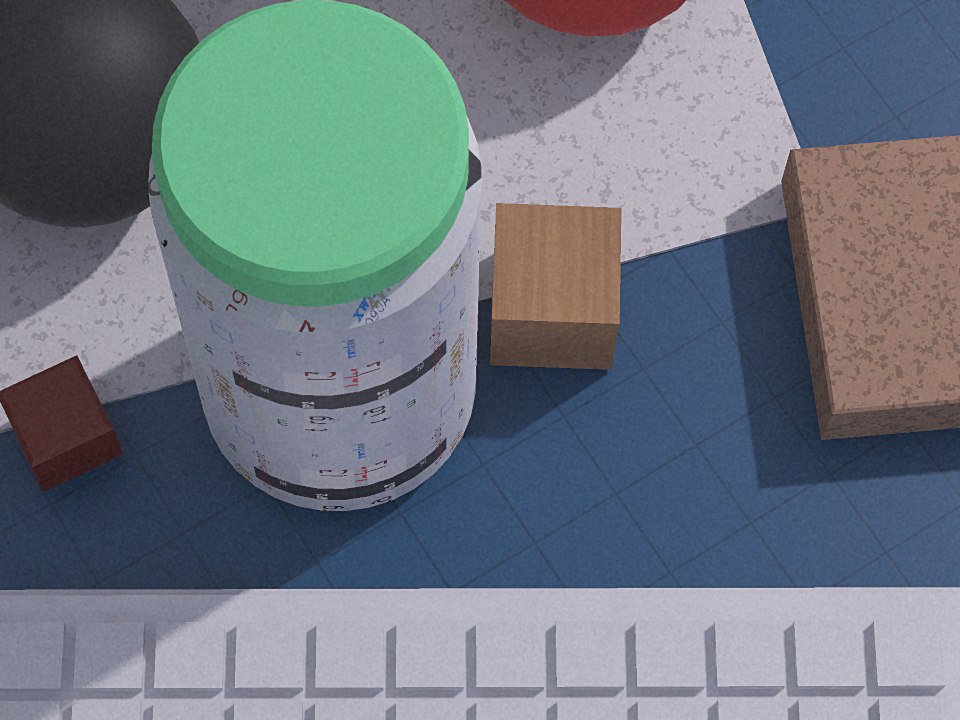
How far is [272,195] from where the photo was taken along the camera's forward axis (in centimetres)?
49.4

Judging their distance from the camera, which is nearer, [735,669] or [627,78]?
[735,669]

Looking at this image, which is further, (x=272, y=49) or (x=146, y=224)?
(x=146, y=224)

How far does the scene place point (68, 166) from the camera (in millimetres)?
599

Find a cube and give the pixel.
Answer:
[556,286]

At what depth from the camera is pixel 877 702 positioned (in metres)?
0.592

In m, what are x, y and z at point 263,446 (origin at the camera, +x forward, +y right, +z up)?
(0.581, -0.050, -0.020)

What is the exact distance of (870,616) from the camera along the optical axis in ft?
1.970

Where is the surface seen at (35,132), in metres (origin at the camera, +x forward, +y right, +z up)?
(0.595, -0.106, 0.054)

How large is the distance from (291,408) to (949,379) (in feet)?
0.557

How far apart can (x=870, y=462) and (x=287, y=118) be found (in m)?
0.202

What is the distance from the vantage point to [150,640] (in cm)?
59.6

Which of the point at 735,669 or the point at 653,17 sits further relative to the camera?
the point at 653,17

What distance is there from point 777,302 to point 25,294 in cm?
19.4

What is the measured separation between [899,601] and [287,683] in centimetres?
14.8

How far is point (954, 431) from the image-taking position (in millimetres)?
633

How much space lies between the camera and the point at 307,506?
61.4cm

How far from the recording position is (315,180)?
19.50 inches

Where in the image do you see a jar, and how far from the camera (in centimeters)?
(322, 249), 49.0 centimeters
